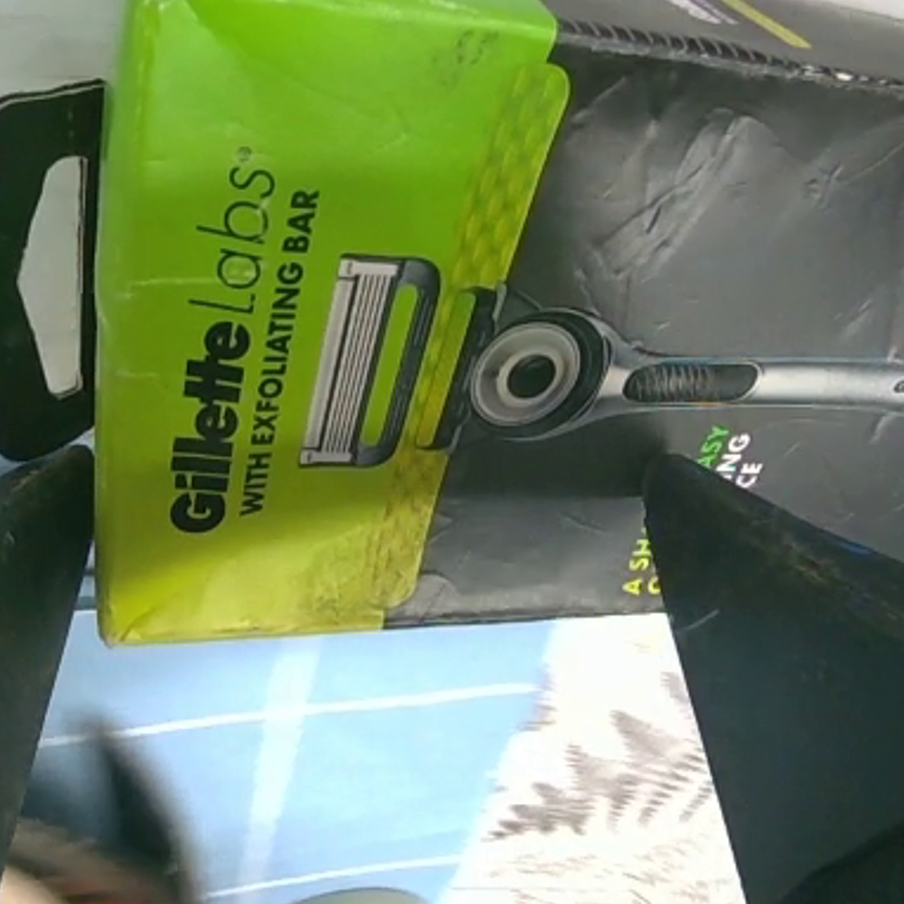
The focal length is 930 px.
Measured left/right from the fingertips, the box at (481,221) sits 1.4 centimeters to the right.
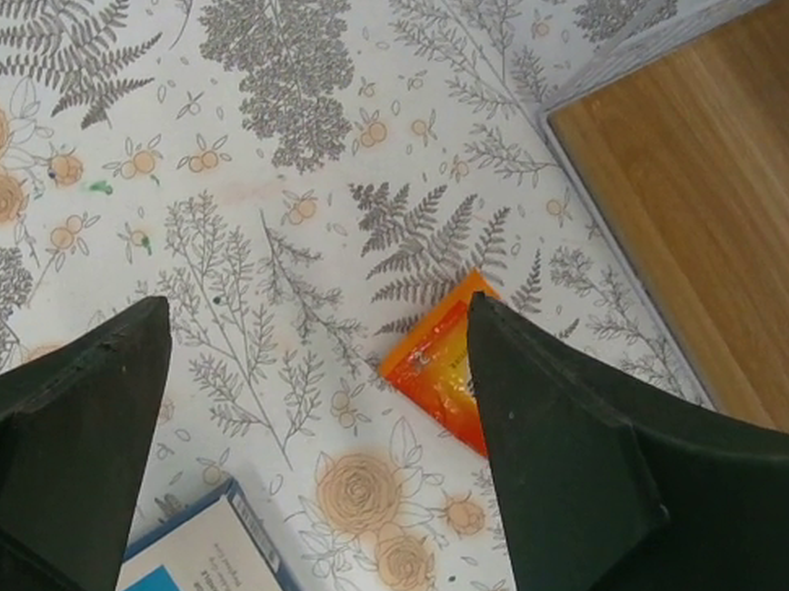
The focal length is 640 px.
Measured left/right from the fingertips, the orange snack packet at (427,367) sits 5.2 centimeters to the right.
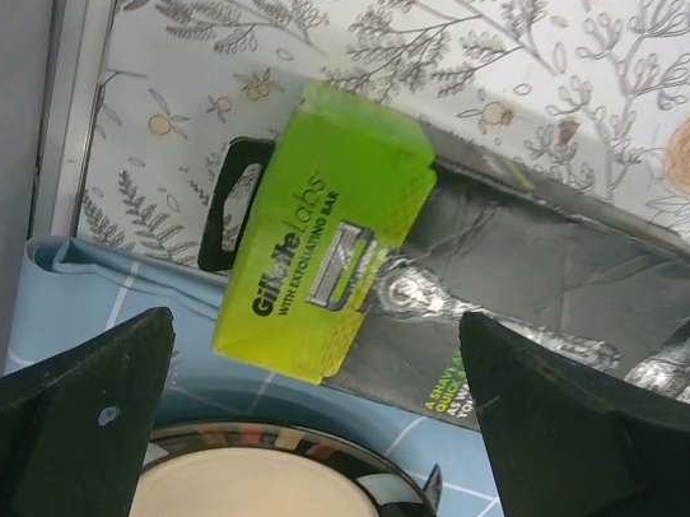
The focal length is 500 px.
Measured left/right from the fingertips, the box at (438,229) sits 4.0 centimeters to the right.
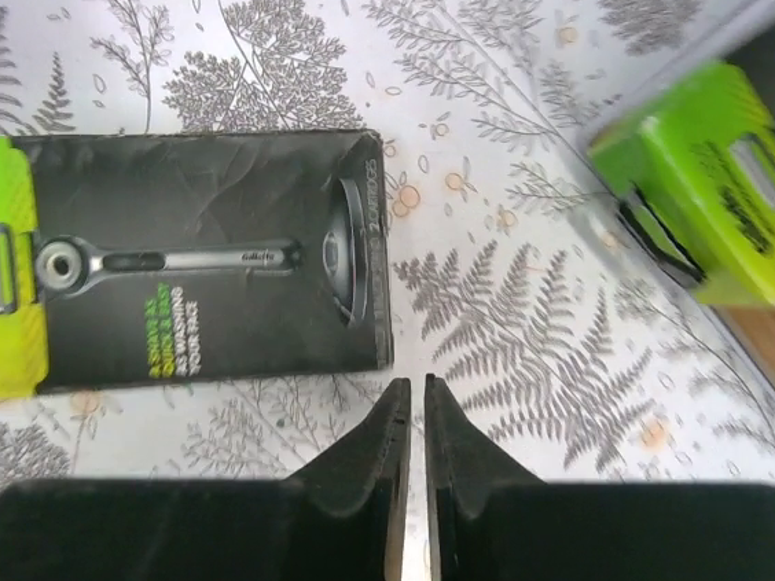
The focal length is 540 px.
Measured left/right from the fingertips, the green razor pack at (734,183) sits 12.9 centimeters to the right.
